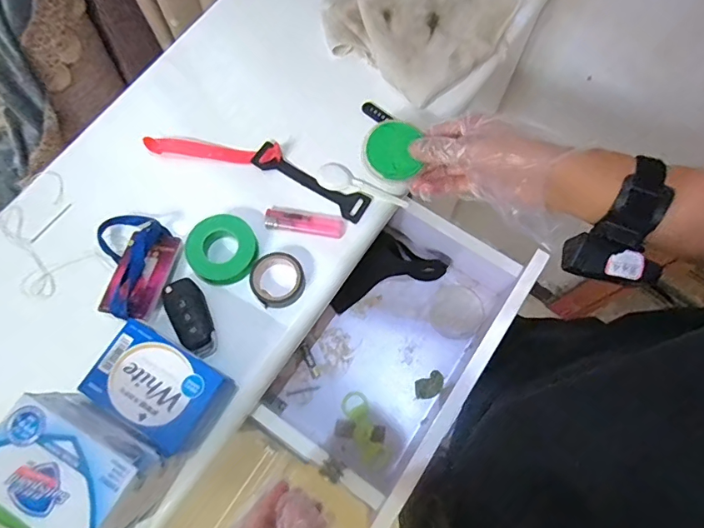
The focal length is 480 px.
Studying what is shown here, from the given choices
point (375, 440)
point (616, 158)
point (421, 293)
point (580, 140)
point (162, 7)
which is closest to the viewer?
point (616, 158)

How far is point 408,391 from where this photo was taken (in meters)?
0.548

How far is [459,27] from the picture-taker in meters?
0.534

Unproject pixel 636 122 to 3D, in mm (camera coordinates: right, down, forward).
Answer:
(468, -231, 766)

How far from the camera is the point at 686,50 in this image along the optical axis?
0.643 meters

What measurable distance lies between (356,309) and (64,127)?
1053 mm

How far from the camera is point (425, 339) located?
569mm

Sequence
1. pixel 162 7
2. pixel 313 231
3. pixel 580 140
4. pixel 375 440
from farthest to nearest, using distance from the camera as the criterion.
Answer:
pixel 162 7 → pixel 580 140 → pixel 375 440 → pixel 313 231

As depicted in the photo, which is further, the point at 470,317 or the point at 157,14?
the point at 157,14

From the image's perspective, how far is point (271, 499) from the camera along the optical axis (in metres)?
0.300

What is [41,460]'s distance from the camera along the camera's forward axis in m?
0.321

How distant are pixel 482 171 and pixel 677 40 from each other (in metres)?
0.471

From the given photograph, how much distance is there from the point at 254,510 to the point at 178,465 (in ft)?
0.460

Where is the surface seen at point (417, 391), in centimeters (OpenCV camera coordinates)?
(7.6, 14.8, 54.7)

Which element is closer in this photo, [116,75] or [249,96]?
[249,96]

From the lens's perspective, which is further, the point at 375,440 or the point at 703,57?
the point at 703,57

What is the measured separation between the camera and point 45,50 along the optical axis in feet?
3.551

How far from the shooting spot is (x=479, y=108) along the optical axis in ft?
2.787

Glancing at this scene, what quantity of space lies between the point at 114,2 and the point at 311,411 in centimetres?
114.8

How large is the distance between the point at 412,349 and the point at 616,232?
0.270 meters

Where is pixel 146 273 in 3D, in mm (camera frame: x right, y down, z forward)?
(-194, 9, 456)

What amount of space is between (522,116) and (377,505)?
2.332 feet

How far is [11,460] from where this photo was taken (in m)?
0.320
